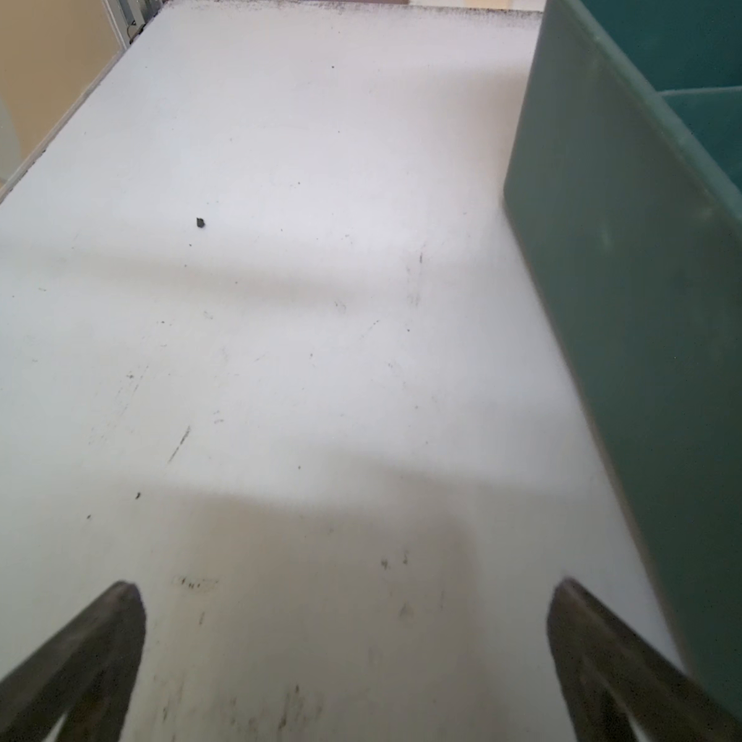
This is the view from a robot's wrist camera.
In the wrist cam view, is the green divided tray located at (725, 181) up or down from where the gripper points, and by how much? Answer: 8.2 cm up
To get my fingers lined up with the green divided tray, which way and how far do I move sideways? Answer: 8.1 cm right
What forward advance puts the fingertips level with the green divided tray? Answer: roughly 3.2 cm
